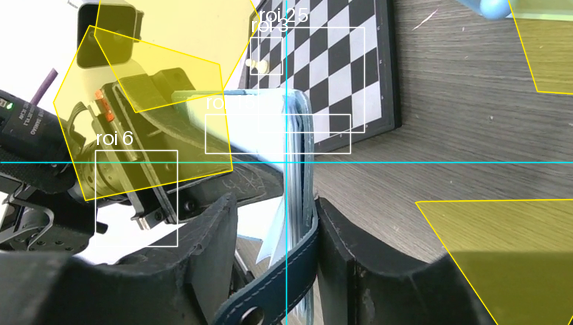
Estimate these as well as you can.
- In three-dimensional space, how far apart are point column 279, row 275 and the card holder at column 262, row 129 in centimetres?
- around 10.2 cm
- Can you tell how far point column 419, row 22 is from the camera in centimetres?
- around 28.9 cm
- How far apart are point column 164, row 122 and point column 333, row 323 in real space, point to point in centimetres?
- around 15.3 cm
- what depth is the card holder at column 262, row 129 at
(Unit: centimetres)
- around 18.2 cm
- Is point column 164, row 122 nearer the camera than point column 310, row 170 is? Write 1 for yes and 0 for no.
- 0
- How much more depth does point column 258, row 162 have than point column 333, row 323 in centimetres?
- around 10.2 cm
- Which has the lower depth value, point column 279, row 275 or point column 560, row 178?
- point column 279, row 275
